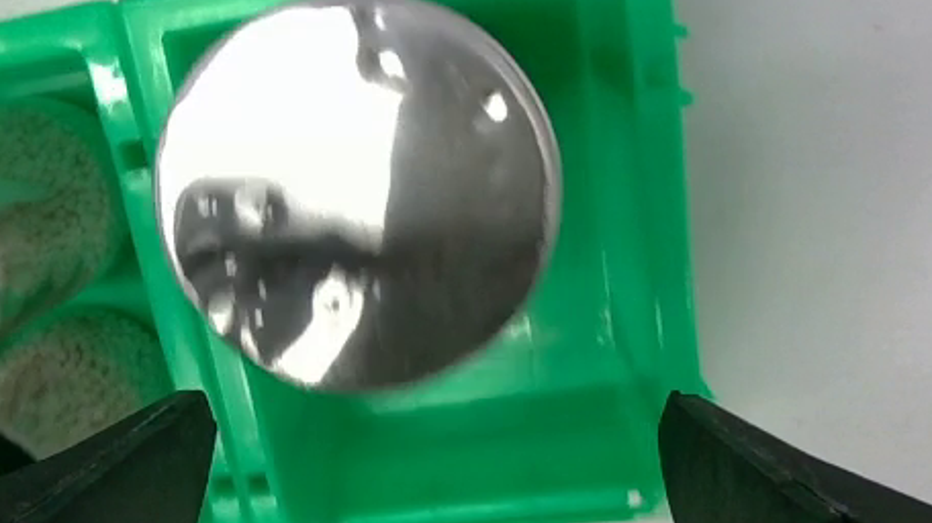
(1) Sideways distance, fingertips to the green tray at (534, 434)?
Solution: From here, 3.5 centimeters right.
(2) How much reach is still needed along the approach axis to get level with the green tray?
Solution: The green tray is 6.6 centimeters ahead.
